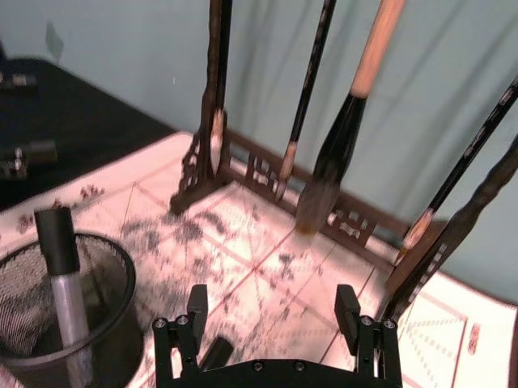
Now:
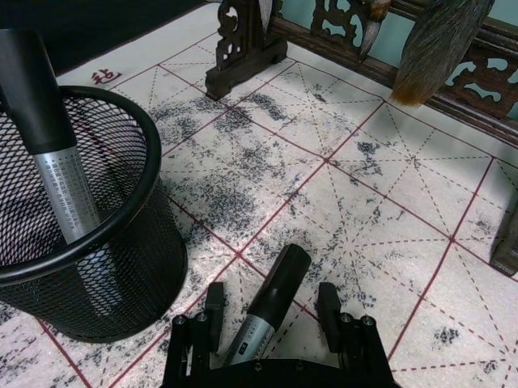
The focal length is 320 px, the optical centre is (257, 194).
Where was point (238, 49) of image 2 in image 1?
[195, 181]
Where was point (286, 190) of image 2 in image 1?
[223, 292]
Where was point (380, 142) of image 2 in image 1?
[295, 254]
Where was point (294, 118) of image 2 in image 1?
[234, 233]
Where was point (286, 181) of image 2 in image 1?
[224, 284]
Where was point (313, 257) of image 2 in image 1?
[238, 345]
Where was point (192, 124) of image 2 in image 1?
[156, 236]
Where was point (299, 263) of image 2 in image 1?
[225, 350]
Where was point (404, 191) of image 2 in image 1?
[308, 294]
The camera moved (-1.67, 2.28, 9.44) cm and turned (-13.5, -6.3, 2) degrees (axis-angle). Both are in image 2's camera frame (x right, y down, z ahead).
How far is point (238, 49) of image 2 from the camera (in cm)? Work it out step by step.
Match in image 1: (195, 181)
Lens distortion: small
Corrected for the turn = (195, 181) rotated by (13.5, 6.3, -2) degrees = (228, 106)
Parallax in y = 106 - 49 = 57 px
Pixels from centre = 106 - 194 = -88 px
Depth = (focal length × move down - pixels from centre × move ahead) / parallax = (320 × 2.28 - (-88) × 9.44) / 57 = (729.6 - (-830.72)) / 57 = 1560.32 / 57 = 27.4 cm
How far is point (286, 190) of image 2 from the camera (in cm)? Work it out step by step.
Match in image 1: (223, 292)
Lens distortion: small
Corrected for the turn = (223, 292) rotated by (13.5, 6.3, -2) degrees = (261, 214)
Parallax in x = 261 - 286 = -25 px
Pixels from centre = 261 - 257 = 4 px
Depth = (focal length × move right - pixels from centre × move ahead) / parallax = (320 × (-1.67) - 4 × 9.44) / (-25) = (-534.4 - 37.76) / (-25) = -572.16 / (-25) = 22.9 cm
